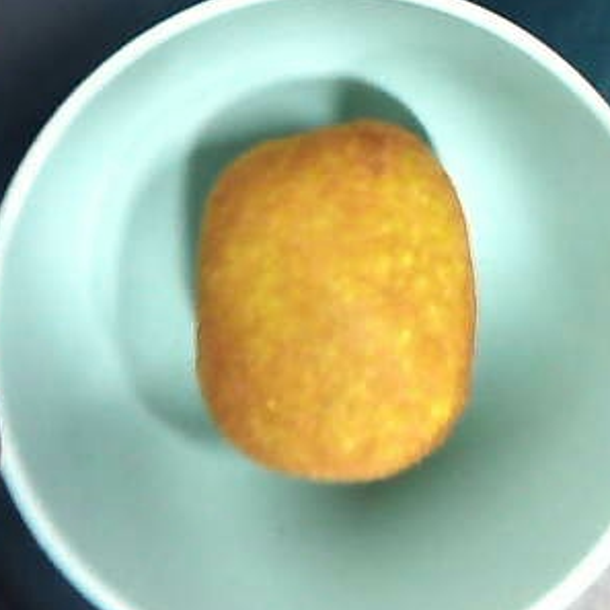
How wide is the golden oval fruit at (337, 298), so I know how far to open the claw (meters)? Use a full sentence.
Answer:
A gripper closing on the golden oval fruit at (337, 298) needs an opening of about 0.054 m.
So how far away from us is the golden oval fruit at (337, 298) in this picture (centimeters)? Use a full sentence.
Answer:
In camera coordinates, the golden oval fruit at (337, 298) has a depth of 16.9 cm.
